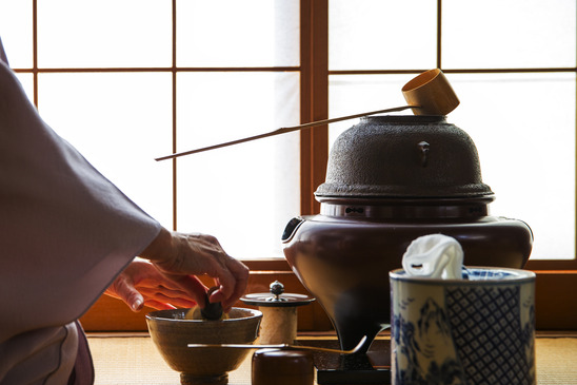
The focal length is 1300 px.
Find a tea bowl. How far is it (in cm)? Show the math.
Pixel: (203, 332)
Edges: (153, 342), (254, 341)
Span in the image = √((254 − 153)² + (342 − 341)²) = 101 px
Actual span ≈ 10.8 cm
Depth = focal length × actual span / span in the image = 1300 × 10.8 / 101 = 139.0 cm
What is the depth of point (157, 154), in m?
1.884
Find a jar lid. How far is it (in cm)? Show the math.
Pixel: (276, 297)
Edges: (241, 297), (315, 299)
Span in the image = √((315 − 241)² + (299 − 297)²) = 74 px
Actual span ≈ 8.9 cm
Depth = focal length × actual span / span in the image = 1300 × 8.9 / 74 = 156.4 cm
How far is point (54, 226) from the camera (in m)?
1.221
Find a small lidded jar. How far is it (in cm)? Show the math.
Pixel: (277, 313)
Edges: (274, 282), (281, 343)
Span in the image = √((281 − 274)² + (343 − 282)²) = 61 px
Actual span ≈ 7.4 cm
Depth = focal length × actual span / span in the image = 1300 × 7.4 / 61 = 157.7 cm
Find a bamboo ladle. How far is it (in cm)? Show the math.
Pixel: (414, 94)
Edges: (155, 159), (452, 90)
Span in the image = √((452 − 155)² + (159 − 90)²) = 305 px
Actual span ≈ 35.0 cm
Depth = focal length × actual span / span in the image = 1300 × 35.0 / 305 = 149.2 cm
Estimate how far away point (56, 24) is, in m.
1.868
